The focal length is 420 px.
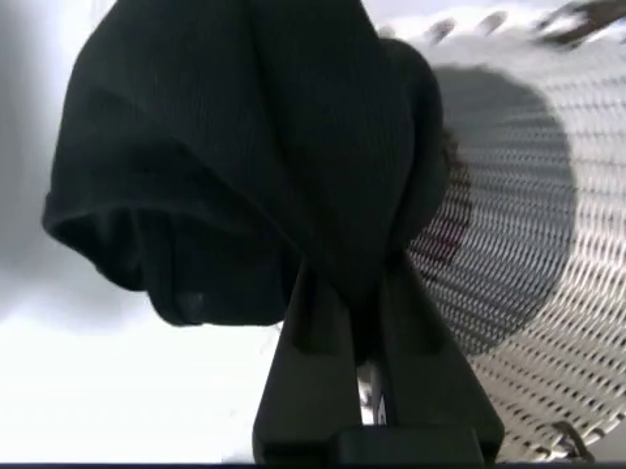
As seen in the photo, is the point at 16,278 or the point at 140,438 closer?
the point at 16,278

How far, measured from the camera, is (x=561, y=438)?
1.172ft

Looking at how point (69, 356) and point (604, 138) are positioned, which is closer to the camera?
point (604, 138)

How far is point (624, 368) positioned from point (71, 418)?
2.290 feet

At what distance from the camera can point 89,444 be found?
24.29 inches

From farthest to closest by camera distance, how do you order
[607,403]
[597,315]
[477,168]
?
[477,168]
[597,315]
[607,403]

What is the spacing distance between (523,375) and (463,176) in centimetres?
30.3

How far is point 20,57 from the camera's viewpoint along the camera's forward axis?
48.2 cm

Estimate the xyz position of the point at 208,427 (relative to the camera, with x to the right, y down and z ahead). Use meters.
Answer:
(-0.174, 0.321, 0.698)

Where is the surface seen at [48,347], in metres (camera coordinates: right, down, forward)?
(-0.356, 0.152, 0.565)

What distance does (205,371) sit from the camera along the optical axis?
675 mm

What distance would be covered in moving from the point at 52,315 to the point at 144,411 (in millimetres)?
202

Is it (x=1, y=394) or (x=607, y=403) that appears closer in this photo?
(x=607, y=403)

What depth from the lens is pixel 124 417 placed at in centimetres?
63.2

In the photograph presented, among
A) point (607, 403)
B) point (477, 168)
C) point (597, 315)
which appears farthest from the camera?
point (477, 168)

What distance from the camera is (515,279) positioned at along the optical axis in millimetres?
597

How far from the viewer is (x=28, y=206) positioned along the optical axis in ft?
1.699

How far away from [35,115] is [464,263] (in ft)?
2.040

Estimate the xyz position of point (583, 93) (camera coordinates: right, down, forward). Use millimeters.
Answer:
(265, -139, 411)

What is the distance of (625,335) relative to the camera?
18.35 inches

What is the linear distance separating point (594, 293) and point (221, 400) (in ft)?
1.866

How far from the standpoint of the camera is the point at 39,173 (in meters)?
0.516

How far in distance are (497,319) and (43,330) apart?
0.603m
